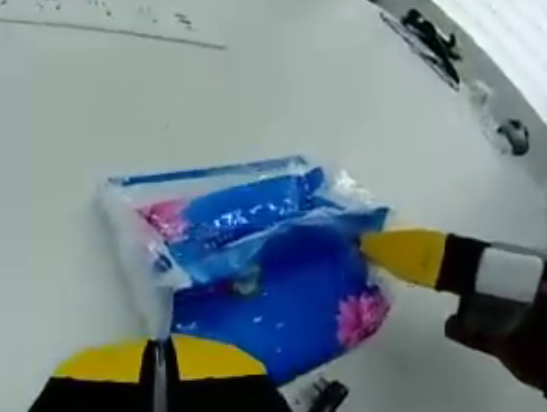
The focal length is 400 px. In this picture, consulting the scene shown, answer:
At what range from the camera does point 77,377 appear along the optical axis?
3.11 inches

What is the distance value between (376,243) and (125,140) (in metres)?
0.141

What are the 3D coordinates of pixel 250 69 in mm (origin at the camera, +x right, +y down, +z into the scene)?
(-17, -120, 337)

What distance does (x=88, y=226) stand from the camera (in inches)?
6.15

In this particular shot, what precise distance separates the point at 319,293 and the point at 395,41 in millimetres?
996

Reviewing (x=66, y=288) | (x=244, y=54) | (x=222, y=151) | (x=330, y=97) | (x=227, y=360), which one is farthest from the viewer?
(x=330, y=97)

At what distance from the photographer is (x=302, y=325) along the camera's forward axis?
0.171 m

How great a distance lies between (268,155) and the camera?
10.65 inches

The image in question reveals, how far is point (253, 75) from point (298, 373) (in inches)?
9.90

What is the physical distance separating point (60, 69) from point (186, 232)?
0.447 ft

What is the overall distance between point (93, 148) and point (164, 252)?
0.080m

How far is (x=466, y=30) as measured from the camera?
203.8 cm

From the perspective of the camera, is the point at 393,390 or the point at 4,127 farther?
the point at 393,390

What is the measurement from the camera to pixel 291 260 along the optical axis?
174 mm

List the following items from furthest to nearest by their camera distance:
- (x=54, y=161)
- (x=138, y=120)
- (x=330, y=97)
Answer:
1. (x=330, y=97)
2. (x=138, y=120)
3. (x=54, y=161)

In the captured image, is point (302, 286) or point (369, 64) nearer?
point (302, 286)

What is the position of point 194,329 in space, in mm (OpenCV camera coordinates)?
(-27, 46, 141)

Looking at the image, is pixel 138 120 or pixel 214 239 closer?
pixel 214 239

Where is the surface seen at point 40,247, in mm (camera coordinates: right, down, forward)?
(-91, 18, 136)

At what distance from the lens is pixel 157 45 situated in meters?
0.275

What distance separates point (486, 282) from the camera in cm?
15.7

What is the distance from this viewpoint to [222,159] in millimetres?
237

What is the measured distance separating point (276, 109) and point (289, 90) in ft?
0.165
